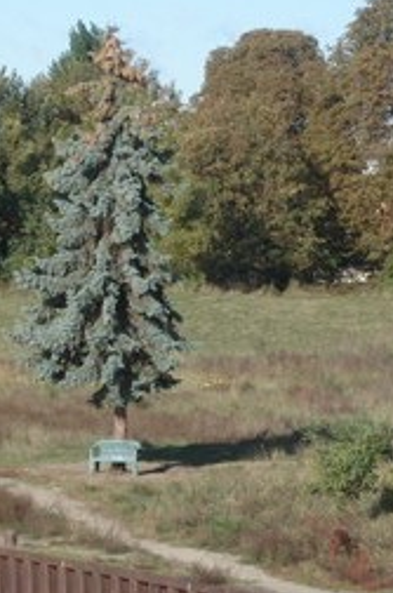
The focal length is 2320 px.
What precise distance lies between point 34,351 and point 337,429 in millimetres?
9677

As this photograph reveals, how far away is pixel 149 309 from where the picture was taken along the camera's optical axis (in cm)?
5794

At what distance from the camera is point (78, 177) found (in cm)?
5861

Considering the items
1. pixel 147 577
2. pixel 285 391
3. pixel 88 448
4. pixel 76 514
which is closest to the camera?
pixel 147 577

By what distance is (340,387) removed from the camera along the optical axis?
77.8m

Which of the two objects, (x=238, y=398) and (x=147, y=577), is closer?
(x=147, y=577)

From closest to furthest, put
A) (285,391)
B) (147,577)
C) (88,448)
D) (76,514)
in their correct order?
1. (147,577)
2. (76,514)
3. (88,448)
4. (285,391)

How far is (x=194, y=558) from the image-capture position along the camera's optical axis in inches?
1888

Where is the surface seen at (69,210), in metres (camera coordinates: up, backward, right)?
(2.18, -58.65, -3.22)

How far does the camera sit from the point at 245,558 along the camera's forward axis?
47.6 meters

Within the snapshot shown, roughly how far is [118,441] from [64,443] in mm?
7217

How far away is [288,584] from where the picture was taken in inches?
1767

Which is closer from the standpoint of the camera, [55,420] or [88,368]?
[88,368]

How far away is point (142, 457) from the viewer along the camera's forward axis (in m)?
62.4

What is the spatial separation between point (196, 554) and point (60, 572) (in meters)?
3.43

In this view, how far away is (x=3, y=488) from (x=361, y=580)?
13940 millimetres

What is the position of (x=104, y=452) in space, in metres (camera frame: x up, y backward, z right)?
(-3.94, -58.31, -2.31)

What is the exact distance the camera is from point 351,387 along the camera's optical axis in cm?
7770

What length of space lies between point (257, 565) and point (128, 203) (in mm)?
13598

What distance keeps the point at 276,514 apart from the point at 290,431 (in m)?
16.0

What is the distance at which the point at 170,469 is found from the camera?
59.6 metres

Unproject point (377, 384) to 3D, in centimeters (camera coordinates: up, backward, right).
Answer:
(-297, -7809, 610)

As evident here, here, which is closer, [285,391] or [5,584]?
[5,584]
